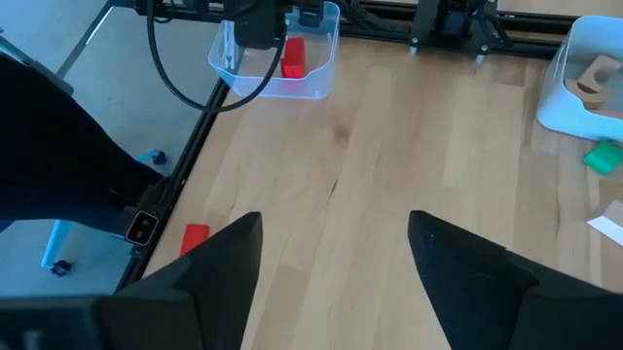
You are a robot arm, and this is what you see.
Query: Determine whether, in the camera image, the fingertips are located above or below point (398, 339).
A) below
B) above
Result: B
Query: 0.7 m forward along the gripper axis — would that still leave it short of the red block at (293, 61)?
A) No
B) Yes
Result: A
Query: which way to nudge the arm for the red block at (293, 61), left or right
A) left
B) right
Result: A
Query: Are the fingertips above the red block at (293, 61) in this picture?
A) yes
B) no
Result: B
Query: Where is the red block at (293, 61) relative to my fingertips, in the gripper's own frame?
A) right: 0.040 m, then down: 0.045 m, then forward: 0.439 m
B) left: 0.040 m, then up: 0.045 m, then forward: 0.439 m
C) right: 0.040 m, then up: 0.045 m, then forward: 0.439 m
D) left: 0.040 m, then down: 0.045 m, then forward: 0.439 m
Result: B
